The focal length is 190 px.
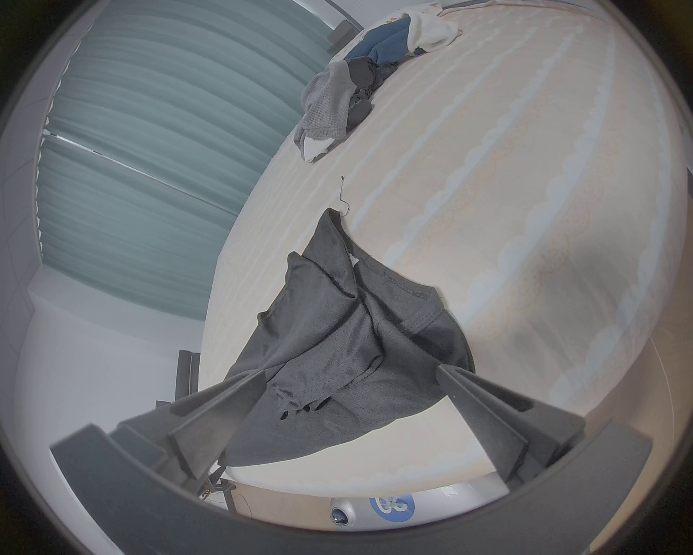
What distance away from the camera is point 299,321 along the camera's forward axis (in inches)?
8.29

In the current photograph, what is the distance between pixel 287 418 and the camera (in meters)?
0.176

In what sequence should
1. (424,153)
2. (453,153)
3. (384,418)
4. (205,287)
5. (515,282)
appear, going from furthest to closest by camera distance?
(205,287) → (424,153) → (453,153) → (384,418) → (515,282)

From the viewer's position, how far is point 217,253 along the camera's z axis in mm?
1682

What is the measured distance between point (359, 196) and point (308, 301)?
14.3 centimetres

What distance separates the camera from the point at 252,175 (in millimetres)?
1319

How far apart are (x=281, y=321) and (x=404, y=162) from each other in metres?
0.256

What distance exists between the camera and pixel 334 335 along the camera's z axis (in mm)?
163

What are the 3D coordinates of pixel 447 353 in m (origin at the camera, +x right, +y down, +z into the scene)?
(0.062, 0.046, 0.101)

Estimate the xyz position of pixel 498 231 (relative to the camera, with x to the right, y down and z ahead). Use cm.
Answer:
(10.1, -3.0, 10.0)

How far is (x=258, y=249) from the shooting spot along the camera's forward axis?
18.64 inches

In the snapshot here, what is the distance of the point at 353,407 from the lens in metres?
0.125

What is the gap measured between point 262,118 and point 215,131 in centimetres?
36.4

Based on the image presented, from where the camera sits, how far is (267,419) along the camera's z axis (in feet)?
0.661

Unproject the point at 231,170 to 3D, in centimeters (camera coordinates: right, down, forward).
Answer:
(-91.3, -85.6, 123.1)

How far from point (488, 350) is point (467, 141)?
0.177m

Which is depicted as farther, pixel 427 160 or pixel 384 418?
pixel 427 160

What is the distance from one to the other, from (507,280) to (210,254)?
7.119 feet

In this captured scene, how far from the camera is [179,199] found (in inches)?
46.86

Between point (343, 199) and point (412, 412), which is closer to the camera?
point (412, 412)

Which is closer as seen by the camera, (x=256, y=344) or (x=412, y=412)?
(x=412, y=412)

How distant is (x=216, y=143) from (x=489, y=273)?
174.2cm

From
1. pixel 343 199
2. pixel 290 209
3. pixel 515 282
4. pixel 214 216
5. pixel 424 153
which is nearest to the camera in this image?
pixel 515 282
